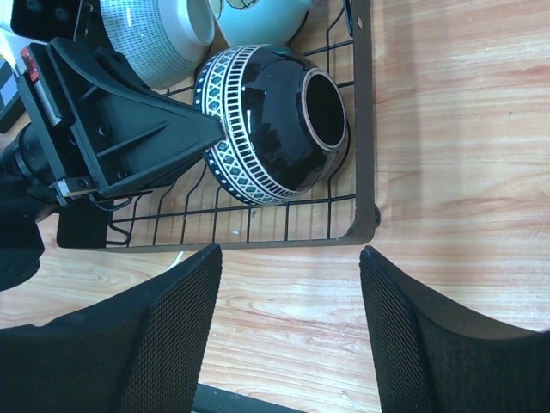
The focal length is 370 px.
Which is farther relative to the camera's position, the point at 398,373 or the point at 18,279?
the point at 18,279

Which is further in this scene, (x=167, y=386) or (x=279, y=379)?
(x=279, y=379)

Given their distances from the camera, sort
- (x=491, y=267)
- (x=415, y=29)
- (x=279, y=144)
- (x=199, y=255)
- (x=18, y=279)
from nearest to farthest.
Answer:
1. (x=199, y=255)
2. (x=279, y=144)
3. (x=491, y=267)
4. (x=415, y=29)
5. (x=18, y=279)

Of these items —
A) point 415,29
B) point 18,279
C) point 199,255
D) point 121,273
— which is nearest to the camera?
point 199,255

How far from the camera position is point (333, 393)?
277mm

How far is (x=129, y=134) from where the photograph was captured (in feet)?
0.772

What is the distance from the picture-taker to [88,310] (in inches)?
3.44

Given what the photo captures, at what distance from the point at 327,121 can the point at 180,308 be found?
162 mm

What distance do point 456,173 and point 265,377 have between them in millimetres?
222

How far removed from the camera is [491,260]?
0.237 m

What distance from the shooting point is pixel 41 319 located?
470 millimetres

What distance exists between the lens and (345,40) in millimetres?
313

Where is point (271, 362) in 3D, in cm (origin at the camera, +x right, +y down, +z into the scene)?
(-0.3, 12.9, 30.7)

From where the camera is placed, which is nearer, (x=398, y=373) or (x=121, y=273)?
(x=398, y=373)

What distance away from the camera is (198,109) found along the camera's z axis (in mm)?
225

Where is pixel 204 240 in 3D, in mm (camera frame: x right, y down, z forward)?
(-67, 33, 363)

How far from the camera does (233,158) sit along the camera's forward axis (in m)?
0.218

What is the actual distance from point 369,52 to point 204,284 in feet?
0.730

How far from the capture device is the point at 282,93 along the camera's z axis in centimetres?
21.5

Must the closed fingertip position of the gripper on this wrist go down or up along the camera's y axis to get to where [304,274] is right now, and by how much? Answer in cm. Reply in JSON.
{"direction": "down", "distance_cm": 3.8}

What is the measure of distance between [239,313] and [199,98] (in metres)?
0.191

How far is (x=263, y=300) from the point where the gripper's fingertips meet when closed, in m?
0.182

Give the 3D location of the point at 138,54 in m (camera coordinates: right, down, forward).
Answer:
(-0.115, -0.129, 0.321)

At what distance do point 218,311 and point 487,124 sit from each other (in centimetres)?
27.0

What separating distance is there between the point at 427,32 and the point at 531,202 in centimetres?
15.5

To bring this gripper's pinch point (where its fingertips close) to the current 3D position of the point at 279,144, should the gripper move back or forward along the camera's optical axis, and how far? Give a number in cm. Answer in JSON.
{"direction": "forward", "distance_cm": 6.6}

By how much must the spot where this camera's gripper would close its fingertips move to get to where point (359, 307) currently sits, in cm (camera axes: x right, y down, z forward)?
(5.9, 5.8, 12.8)
